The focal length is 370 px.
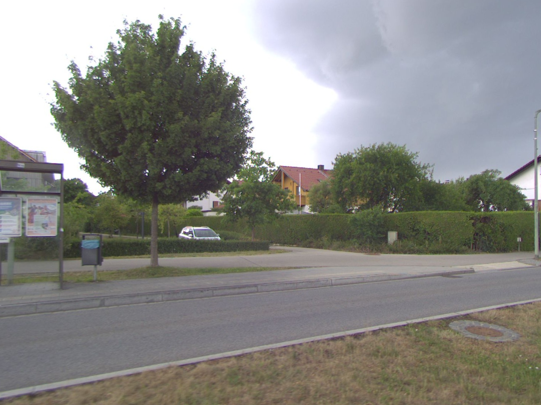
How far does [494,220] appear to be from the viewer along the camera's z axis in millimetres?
18286

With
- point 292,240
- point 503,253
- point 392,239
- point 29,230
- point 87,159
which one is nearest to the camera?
point 29,230

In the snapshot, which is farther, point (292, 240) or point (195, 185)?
point (292, 240)

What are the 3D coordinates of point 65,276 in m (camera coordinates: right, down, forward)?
(-4.99, 1.75, 9.05)

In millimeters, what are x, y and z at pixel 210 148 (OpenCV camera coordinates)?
(-1423, -1234, 8976)

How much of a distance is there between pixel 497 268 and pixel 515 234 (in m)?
9.00

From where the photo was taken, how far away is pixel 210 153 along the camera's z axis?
10.2m

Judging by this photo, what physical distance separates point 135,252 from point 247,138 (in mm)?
8001

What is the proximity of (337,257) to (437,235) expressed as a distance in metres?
6.83

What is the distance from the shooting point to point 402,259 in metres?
13.9

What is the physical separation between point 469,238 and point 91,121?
56.5 feet

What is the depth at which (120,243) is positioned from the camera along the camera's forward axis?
1625 centimetres

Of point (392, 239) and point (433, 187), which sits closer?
point (392, 239)

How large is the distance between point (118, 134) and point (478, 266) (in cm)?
1216

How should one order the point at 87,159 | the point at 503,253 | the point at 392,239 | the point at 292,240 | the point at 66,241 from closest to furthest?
the point at 87,159 → the point at 66,241 → the point at 503,253 → the point at 392,239 → the point at 292,240

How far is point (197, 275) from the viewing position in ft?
30.1

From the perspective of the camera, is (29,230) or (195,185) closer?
(29,230)

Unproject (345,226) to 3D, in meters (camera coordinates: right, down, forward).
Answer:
(4.58, 1.41, 22.89)

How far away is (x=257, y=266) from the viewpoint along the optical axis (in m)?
11.5

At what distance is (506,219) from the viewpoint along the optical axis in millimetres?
18778

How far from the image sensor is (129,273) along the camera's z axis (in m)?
9.74

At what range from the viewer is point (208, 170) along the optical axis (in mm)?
9388

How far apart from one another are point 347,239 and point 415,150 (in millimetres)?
7486
